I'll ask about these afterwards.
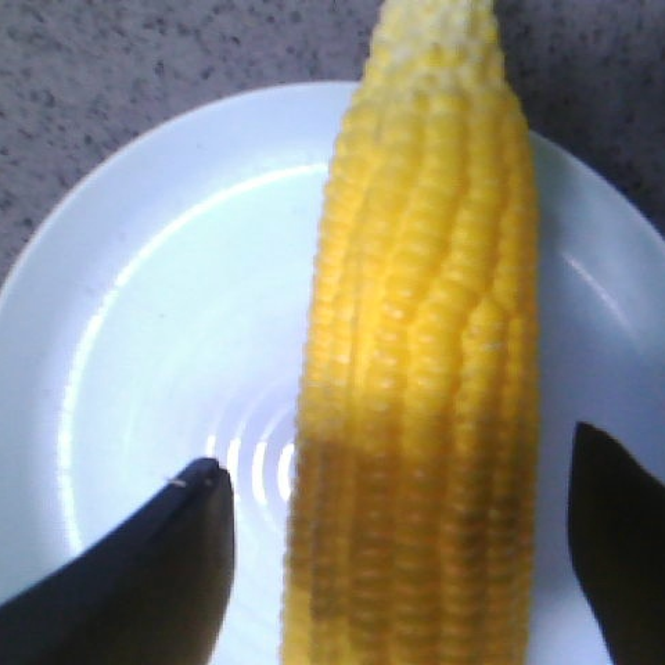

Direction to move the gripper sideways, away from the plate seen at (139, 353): right.
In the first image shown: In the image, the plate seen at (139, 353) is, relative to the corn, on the left.
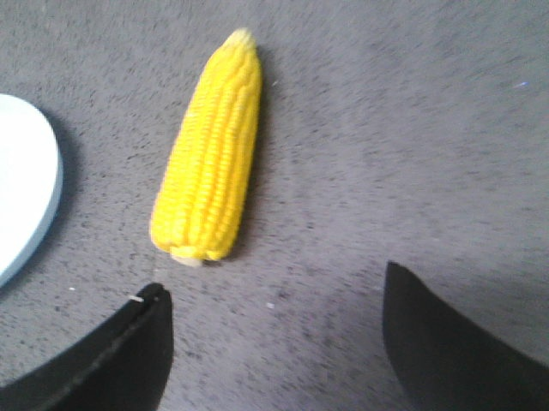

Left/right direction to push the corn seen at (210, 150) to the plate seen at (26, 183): left.
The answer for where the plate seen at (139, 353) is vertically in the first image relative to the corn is up.
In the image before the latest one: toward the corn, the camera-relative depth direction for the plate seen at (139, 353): closer
